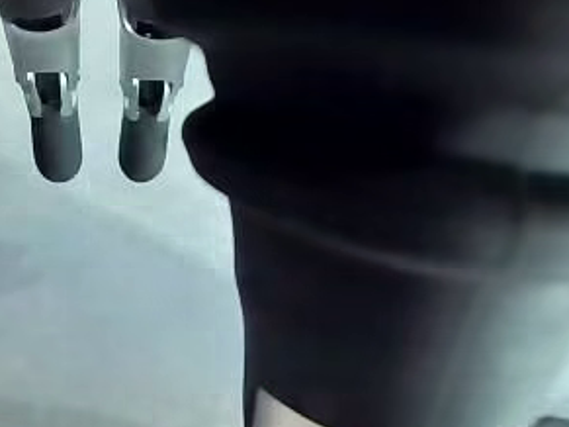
point x=538, y=386–point x=429, y=279 distance (metres): 0.021
point x=259, y=316 z distance from camera (metres): 0.068
further back: point x=53, y=22 or point x=337, y=373: point x=53, y=22
